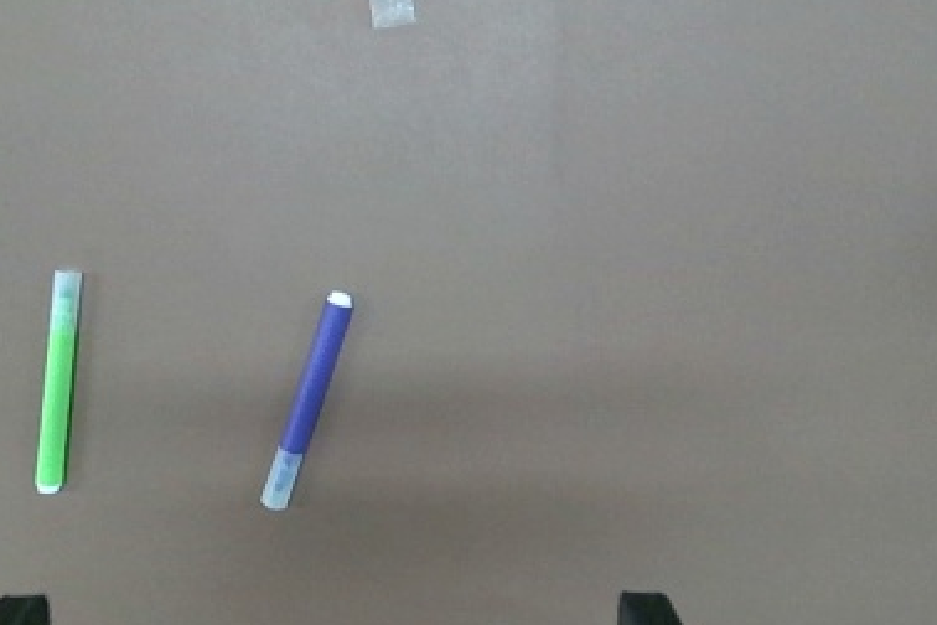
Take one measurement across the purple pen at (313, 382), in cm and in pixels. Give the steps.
Real size ≈ 13.7 cm
Opposite edges: (272, 510), (343, 293)
Size in the image = √((343 − 272)² + (510 − 293)²) = 228 px
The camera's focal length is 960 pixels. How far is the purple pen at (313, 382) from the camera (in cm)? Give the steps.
Distance from the camera = focal length × real size ÷ size in the image = 960 × 13.7 ÷ 228 = 57.7 cm
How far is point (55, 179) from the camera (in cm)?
55.5
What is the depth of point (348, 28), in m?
0.540
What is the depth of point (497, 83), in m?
0.540
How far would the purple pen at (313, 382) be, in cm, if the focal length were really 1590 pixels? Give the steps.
Distance from the camera = focal length × real size ÷ size in the image = 1590 × 13.7 ÷ 228 = 95.5 cm
